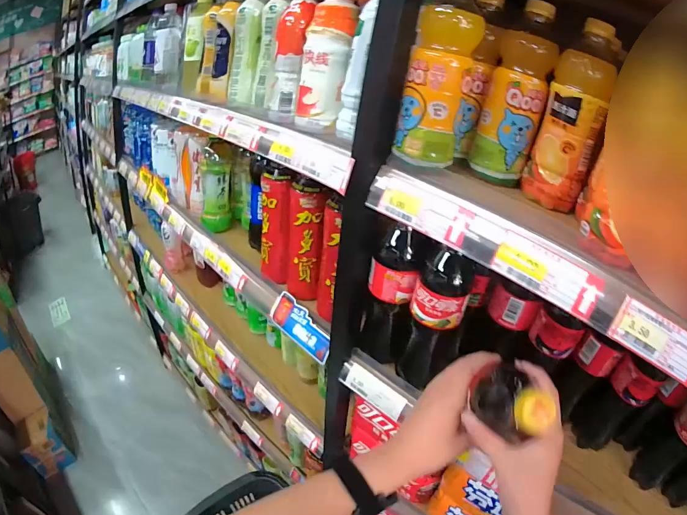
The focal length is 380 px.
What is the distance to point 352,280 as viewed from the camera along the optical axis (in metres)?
0.445

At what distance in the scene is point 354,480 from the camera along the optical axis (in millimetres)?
289

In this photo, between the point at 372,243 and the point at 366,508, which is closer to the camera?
the point at 366,508

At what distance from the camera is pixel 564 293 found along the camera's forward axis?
263 millimetres

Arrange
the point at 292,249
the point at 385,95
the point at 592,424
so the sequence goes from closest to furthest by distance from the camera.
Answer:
the point at 385,95 < the point at 592,424 < the point at 292,249

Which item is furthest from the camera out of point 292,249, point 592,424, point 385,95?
point 292,249

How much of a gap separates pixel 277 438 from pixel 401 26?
3.345 ft

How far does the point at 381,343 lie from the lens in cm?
49.1

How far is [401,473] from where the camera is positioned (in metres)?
0.289

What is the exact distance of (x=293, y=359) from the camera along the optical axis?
2.780ft

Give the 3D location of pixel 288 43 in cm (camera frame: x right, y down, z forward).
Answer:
(-8.2, -27.9, 43.4)

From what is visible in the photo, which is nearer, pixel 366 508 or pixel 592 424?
pixel 366 508

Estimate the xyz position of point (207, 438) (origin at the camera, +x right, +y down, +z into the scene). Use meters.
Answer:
(-0.640, 0.776, 1.482)

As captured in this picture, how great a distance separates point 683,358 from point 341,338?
40.6 cm

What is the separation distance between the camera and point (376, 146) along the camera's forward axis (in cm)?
36.5

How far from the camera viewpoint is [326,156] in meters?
0.419

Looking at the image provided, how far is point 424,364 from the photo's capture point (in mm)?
455

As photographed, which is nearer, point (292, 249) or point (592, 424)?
point (592, 424)

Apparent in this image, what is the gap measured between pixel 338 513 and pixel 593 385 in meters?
0.339

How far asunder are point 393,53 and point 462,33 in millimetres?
65

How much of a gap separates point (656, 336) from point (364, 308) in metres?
0.335

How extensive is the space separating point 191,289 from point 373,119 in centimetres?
97.0

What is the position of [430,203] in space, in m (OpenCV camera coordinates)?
(0.079, -0.051, 0.343)
